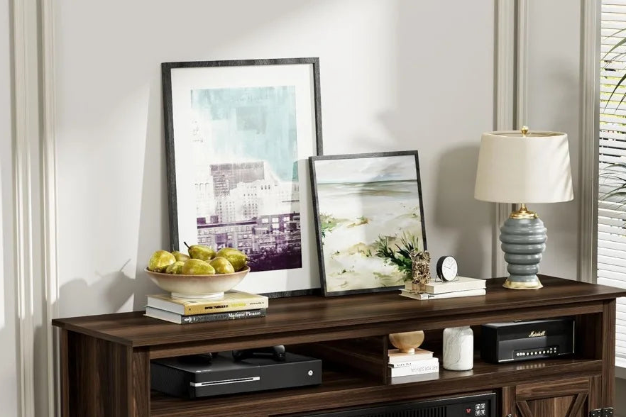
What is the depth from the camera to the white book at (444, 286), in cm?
694.2
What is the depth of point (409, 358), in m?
6.66
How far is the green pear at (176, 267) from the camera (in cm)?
631.8
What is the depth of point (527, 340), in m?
7.01
